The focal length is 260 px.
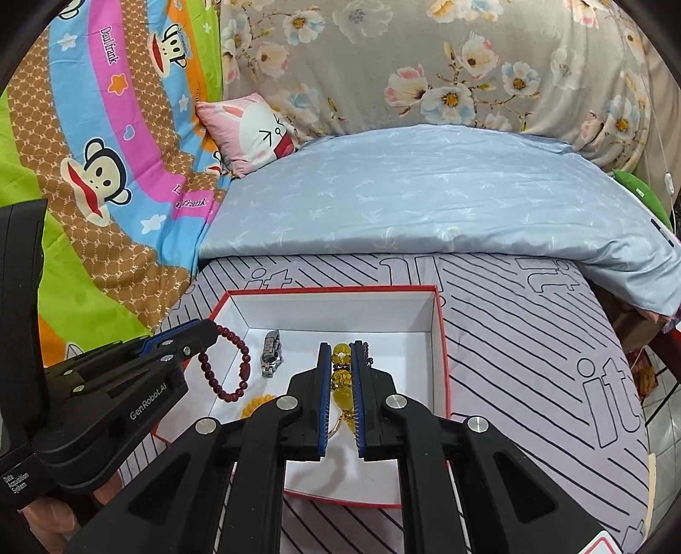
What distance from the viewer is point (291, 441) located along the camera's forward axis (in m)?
0.063

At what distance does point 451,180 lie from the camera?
49.9cm

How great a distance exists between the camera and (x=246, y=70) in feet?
2.593

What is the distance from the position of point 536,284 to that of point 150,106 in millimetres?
949

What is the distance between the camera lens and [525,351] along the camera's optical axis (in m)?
0.219

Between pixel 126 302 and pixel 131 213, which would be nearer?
pixel 126 302

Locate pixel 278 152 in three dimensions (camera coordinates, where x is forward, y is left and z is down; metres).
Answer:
(0.916, 0.247, -0.522)

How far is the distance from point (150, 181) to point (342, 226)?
1.705ft

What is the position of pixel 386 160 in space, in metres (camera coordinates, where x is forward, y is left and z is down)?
(0.673, -0.124, -0.355)

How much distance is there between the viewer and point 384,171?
60.1cm

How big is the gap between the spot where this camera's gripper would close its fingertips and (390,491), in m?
0.130

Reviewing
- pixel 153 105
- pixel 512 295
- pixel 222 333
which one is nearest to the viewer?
pixel 222 333

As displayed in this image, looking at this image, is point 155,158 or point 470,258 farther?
point 155,158

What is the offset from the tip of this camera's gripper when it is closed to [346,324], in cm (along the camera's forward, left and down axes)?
(15.3, -0.4, 0.4)

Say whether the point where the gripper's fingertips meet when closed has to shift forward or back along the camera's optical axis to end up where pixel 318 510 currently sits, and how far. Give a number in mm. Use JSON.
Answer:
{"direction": "forward", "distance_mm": 24}

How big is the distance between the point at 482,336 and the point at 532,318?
0.073m

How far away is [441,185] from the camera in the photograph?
487 mm

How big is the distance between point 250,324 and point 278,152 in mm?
843

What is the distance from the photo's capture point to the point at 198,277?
448mm

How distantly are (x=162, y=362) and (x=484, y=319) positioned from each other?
0.963 ft

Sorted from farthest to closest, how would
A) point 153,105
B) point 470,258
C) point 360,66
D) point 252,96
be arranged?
point 252,96 → point 360,66 → point 153,105 → point 470,258

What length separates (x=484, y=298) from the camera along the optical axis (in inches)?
11.28

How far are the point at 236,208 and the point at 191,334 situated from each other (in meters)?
0.511

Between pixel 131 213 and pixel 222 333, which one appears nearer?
pixel 222 333

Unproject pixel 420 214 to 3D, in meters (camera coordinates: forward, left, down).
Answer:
(0.400, -0.125, -0.115)

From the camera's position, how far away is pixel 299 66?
30.27 inches

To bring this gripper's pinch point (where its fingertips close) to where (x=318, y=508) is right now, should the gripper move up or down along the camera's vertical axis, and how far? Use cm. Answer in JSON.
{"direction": "down", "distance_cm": 13.9}
